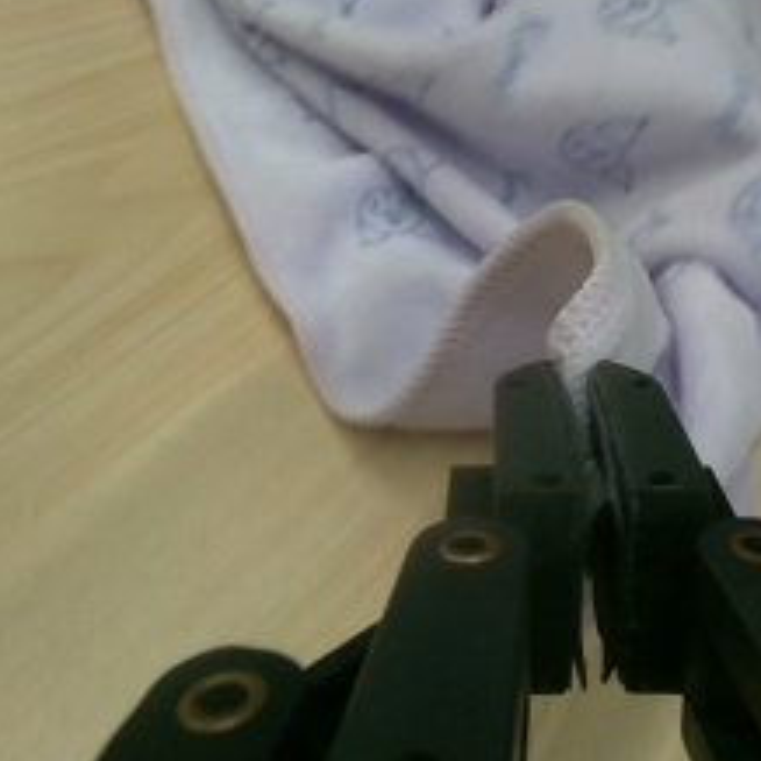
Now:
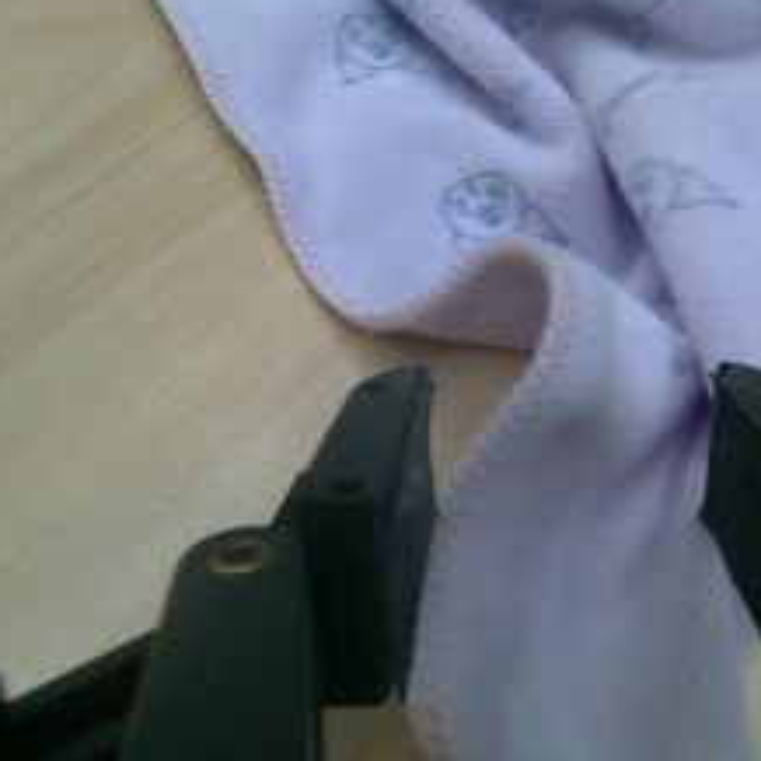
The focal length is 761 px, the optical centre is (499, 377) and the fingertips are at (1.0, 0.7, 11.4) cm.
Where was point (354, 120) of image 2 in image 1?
[370, 278]
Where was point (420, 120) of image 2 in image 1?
[424, 275]
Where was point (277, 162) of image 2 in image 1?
[306, 318]
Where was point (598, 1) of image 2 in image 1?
[581, 157]
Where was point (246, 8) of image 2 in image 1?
[287, 187]
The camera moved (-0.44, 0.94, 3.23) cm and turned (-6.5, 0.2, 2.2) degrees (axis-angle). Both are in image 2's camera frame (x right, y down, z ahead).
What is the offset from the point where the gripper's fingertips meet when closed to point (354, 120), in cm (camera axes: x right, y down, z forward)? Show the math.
Match in image 1: (370, 278)
Lens distortion: small
Corrected for the turn = (370, 278) rotated by (6.5, -0.2, -2.2) degrees = (359, 194)
Disparity in y = 194 - 120 = 74 px
Pixels from centre = 194 - 377 = -183 px
Depth = (focal length × move down - pixels from centre × move ahead) / disparity = (761 × 0.94 - (-183) × 3.23) / 74 = (715.34 - (-591.09)) / 74 = 1306.43 / 74 = 17.7 cm
Right of the camera = (x - centre x) × depth / focal length = (354 - 499) × 17.7 / 761 = -3.4 cm
Down from the camera = (y - centre y) × depth / focal length = (120 - 377) × 17.7 / 761 = -6.0 cm
From the fingertips = (right, down, depth) - fingertips = (-3.4, -6.0, 17.7) - (1.0, 0.7, 11.4) = (-4.4, -6.7, 6.3) cm
Between the fingers? no
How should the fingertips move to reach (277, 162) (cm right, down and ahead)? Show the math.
Match in image 1: (306, 318)
Lens distortion: small
Corrected for the turn = (306, 318) rotated by (6.5, -0.2, -2.2) degrees = (296, 238)
Disparity in y = 238 - 162 = 76 px
Pixels from centre = 238 - 377 = -139 px
Depth = (focal length × move down - pixels from centre × move ahead) / disparity = (761 × 0.94 - (-139) × 3.23) / 76 = (715.34 - (-448.97)) / 76 = 1164.31 / 76 = 15.3 cm
Right of the camera = (x - centre x) × depth / focal length = (277 - 499) × 15.3 / 761 = -4.5 cm
Down from the camera = (y - centre y) × depth / focal length = (162 - 377) × 15.3 / 761 = -4.3 cm
From the fingertips = (right, down, depth) - fingertips = (-4.5, -4.3, 15.3) - (1.0, 0.7, 11.4) = (-5.5, -5.0, 3.9) cm
Between the fingers? no
